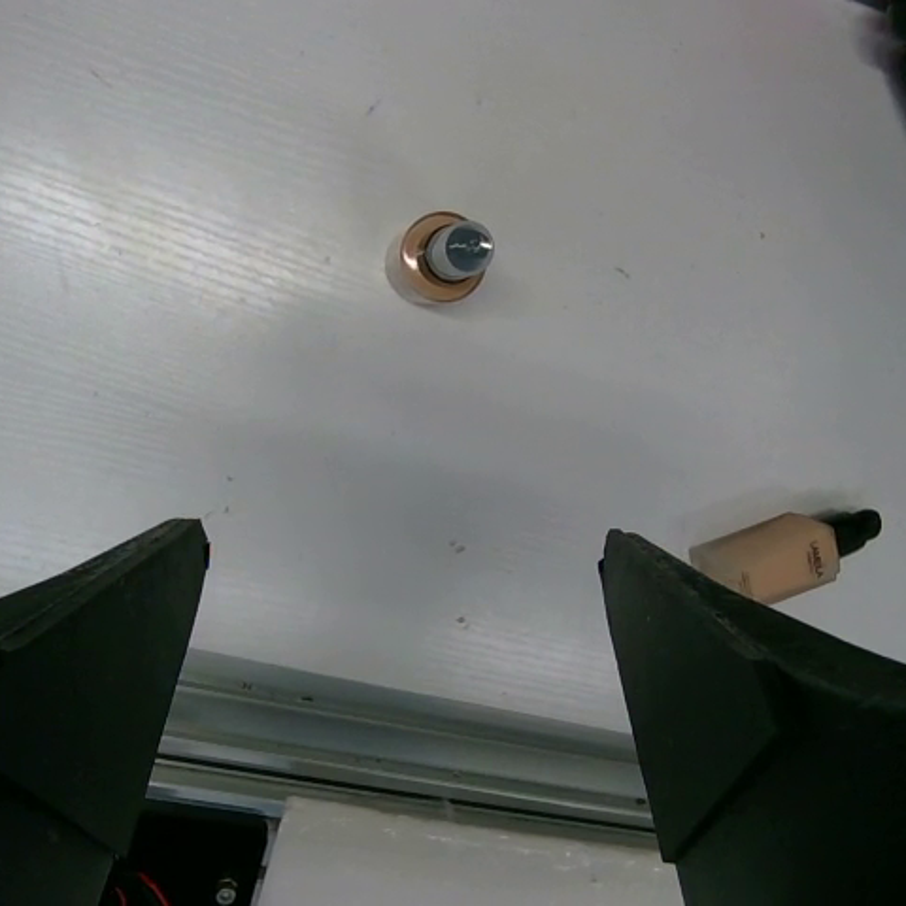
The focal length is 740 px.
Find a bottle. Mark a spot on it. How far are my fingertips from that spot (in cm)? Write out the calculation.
Where the fingertips would meet: pixel (398, 543), depth ≈ 14.9 cm
Bottle: pixel (788, 555), depth ≈ 38.1 cm
Forward = object depth - fingertip depth = 38.1 - 14.9 = 23.2 cm
Right of the fingertips ≈ 19.2 cm
Down from the fingertips ≈ 3.3 cm
Straight-line distance = sqrt(forward^2 + right^2 + down^2) = sqrt(23.2^2 + 19.2^2 + 3.3^2) = 30.3 cm
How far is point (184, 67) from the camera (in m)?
0.318
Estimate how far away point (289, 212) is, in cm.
33.6
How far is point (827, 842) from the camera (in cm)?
6.7
